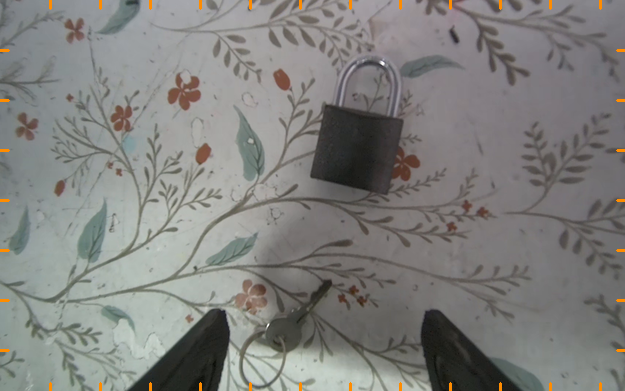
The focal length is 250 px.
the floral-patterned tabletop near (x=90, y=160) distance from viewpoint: 0.132 metres
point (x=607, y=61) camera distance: 0.085 metres
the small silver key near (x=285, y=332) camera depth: 0.116 metres
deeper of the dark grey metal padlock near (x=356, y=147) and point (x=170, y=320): point (x=170, y=320)
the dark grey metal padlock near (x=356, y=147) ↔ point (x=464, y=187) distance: 0.048 metres
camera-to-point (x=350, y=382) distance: 0.113 metres
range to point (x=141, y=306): 0.131 metres
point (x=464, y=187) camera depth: 0.098 metres
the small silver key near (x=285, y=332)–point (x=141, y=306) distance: 0.075 metres
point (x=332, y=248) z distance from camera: 0.110 metres
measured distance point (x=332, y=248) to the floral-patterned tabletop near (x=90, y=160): 0.130 metres
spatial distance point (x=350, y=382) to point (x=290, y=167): 0.094 metres
